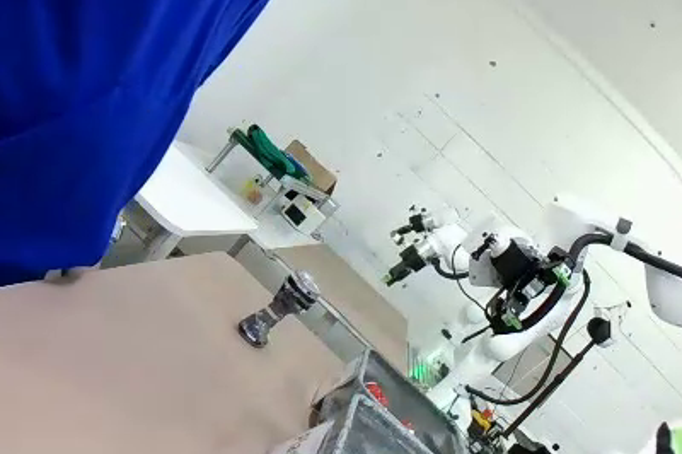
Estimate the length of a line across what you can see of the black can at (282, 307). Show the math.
Physical span ≈ 13.0 cm
Opposite edges: (247, 341), (311, 280)
Apparent span = √((311 − 247)² + (341 − 280)²) = 88 px
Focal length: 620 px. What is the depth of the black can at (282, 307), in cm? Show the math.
Depth = focal length × physical span / apparent span = 620 × 13.0 / 88 = 91.6 cm
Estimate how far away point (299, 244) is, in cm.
241.0
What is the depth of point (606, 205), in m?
3.610
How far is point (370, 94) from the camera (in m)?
3.605
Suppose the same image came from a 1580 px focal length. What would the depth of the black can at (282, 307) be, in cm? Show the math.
Depth = focal length × physical span / apparent span = 1580 × 13.0 / 88 = 233.4 cm
